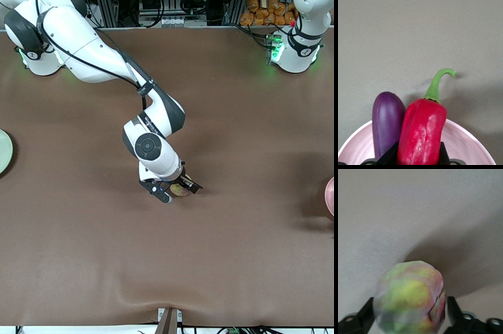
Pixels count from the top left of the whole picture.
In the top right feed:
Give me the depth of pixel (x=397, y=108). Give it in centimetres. 15.8 centimetres
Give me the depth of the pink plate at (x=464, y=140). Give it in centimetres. 18.1 centimetres
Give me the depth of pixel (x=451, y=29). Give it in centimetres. 21.5 centimetres
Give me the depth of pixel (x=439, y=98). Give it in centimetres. 20.9 centimetres
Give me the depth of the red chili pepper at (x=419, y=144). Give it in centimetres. 11.6 centimetres
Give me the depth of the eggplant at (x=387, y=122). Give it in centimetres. 15.2 centimetres
